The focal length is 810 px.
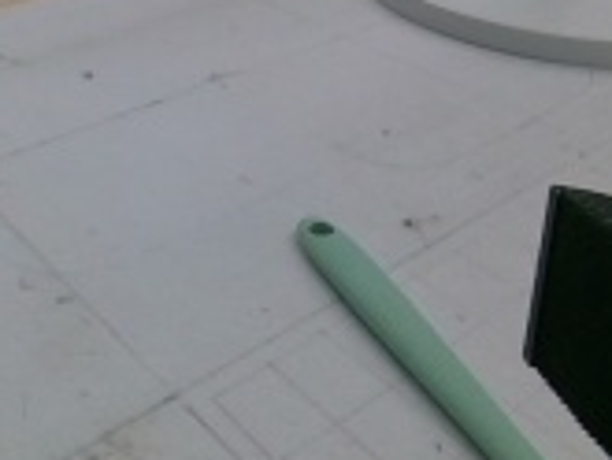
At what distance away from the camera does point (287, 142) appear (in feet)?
1.003

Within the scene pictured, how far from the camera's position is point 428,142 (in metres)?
0.315

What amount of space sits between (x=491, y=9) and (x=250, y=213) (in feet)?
0.648

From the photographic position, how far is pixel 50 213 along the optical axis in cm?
25.5

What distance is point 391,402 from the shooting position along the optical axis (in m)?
0.211

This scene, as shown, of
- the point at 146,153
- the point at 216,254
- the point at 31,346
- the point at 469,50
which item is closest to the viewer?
the point at 31,346

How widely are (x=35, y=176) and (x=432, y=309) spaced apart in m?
0.138

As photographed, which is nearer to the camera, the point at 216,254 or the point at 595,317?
the point at 595,317

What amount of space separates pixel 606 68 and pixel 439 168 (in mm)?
127

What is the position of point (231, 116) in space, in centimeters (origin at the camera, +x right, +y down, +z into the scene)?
(-3.0, -4.5, 31.7)

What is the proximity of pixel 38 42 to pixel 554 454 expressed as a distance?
0.273 meters

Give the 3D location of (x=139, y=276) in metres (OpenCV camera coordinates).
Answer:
(-0.050, 0.014, 0.236)

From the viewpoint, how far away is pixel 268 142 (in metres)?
0.304

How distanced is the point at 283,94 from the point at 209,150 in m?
0.055

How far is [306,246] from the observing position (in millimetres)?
252

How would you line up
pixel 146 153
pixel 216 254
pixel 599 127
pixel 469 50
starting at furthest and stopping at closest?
1. pixel 469 50
2. pixel 599 127
3. pixel 146 153
4. pixel 216 254

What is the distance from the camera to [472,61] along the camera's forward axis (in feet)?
1.240

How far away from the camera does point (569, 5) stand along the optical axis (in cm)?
41.3

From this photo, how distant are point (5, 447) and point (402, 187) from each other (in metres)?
0.162

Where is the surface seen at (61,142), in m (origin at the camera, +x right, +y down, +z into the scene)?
(-0.091, -0.033, 0.290)

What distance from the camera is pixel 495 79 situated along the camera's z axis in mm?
366

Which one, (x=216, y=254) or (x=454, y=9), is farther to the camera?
(x=454, y=9)
